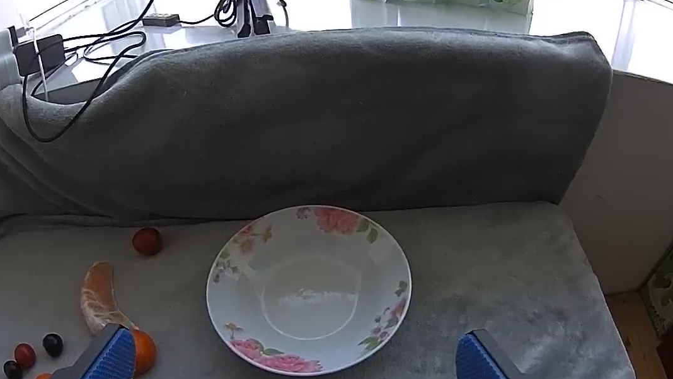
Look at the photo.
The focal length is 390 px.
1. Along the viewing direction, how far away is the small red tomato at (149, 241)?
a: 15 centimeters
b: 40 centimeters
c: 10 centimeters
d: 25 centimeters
b
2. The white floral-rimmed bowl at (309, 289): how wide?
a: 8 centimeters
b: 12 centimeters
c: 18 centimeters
c
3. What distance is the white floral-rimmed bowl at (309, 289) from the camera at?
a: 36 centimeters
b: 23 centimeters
a
